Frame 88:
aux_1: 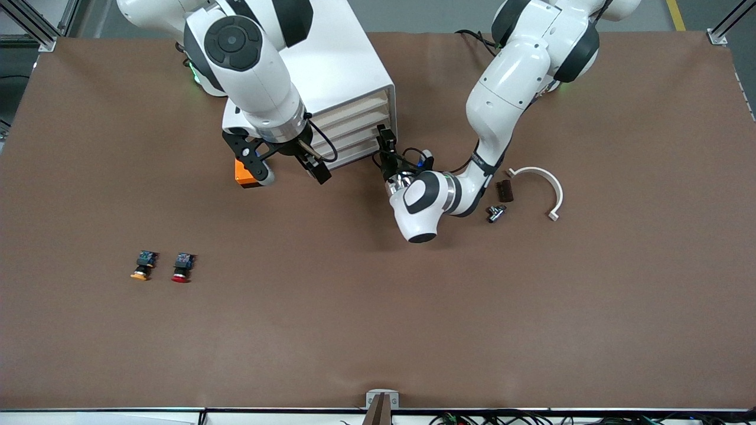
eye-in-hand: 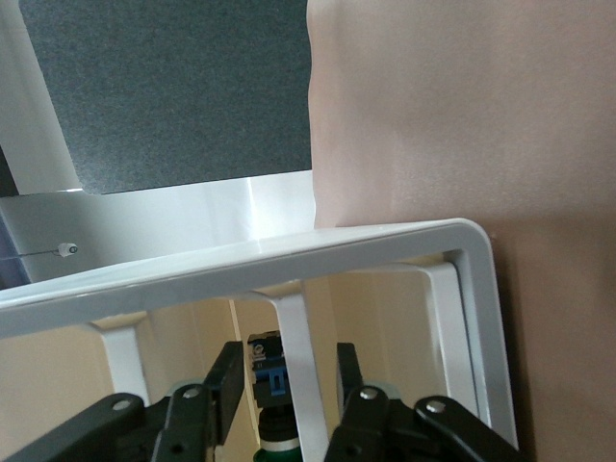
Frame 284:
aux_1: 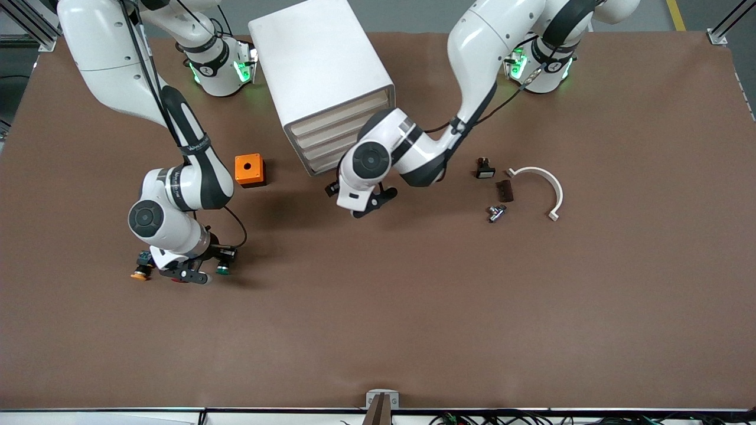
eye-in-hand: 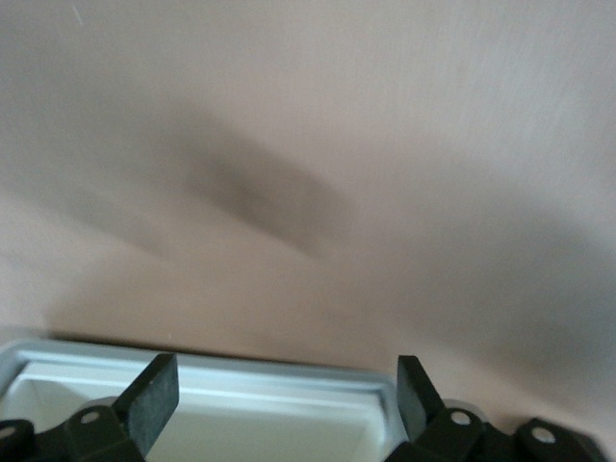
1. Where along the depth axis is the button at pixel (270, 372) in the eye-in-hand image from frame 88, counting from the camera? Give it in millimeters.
221 millimetres, roughly.
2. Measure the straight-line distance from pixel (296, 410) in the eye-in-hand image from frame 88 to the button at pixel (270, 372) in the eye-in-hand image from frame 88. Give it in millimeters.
Best guess: 69 millimetres.
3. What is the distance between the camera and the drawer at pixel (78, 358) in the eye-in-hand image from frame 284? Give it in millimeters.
Estimated at 255 millimetres.
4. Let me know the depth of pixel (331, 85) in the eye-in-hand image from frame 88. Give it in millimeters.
It's 407 millimetres away.
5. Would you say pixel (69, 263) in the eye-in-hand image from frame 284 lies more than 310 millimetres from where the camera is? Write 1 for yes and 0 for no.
0
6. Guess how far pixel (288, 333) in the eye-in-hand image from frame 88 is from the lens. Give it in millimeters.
154 millimetres, roughly.
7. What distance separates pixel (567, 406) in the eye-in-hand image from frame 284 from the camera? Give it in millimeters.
Approximately 309 millimetres.
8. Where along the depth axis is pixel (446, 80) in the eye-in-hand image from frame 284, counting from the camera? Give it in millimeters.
I'd say 178 millimetres.
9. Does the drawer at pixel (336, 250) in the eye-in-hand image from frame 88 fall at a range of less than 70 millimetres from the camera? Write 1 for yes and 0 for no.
0
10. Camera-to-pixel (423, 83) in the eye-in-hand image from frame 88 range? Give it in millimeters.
208 millimetres, roughly.
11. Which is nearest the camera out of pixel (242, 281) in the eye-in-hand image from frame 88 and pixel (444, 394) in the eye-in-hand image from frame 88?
Pixel (242, 281) in the eye-in-hand image from frame 88, I think.
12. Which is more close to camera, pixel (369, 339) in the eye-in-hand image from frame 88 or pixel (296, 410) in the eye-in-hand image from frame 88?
Pixel (296, 410) in the eye-in-hand image from frame 88 is in front.
